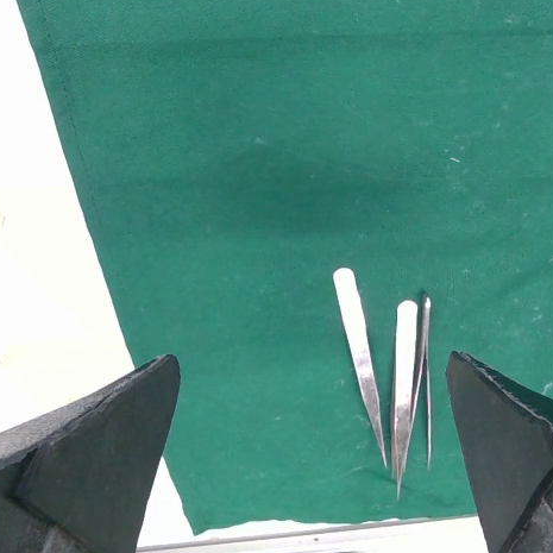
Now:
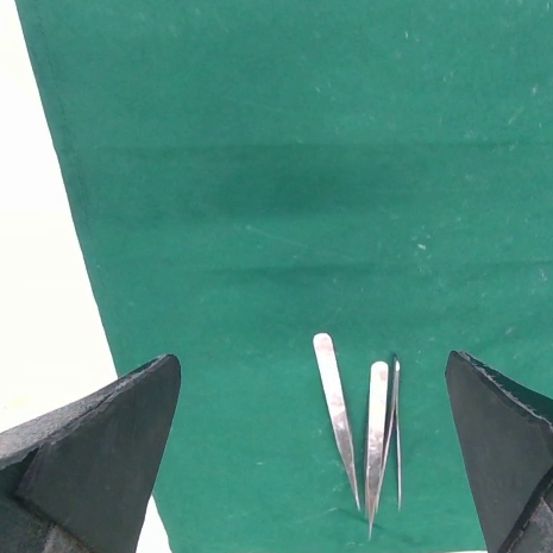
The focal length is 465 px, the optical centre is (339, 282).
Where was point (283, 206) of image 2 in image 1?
[298, 113]
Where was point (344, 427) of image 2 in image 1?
[369, 375]
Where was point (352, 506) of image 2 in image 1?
[378, 464]
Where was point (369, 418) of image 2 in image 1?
[395, 367]
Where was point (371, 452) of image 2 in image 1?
[398, 405]
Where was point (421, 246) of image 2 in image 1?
[455, 160]
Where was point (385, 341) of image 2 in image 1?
[414, 276]
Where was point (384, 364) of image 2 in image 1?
[413, 304]
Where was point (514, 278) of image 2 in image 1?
out of view
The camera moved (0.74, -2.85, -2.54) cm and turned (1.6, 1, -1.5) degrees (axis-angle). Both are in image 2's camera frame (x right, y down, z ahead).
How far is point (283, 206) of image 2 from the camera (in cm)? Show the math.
Match in image 1: (298, 113)
Lens distortion: small
Corrected for the turn = (298, 113) rotated by (-1.6, -1, 1.5) degrees = (294, 126)
Parallax in y = 126 − 206 = -80 px
Pixels from centre = 126 − 282 = -156 px
Depth = (focal length × move down − pixels from centre × move ahead) / parallax = (465 × (-2.85) − (-156) × (-2.54)) / (-80) = (-1325.25 − 396.24) / (-80) = -1721.49 / (-80) = 21.5 cm
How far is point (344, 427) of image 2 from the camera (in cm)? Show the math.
Match in image 1: (369, 375)
Lens distortion: small
Corrected for the turn = (369, 375) rotated by (-1.6, -1, 1.5) degrees = (358, 389)
Parallax in y = 389 − 427 = -38 px
Pixels from centre = 389 − 282 = 107 px
Depth = (focal length × move down − pixels from centre × move ahead) / parallax = (465 × (-2.85) − 107 × (-2.54)) / (-38) = (-1325.25 − (-271.78)) / (-38) = -1053.47 / (-38) = 27.7 cm
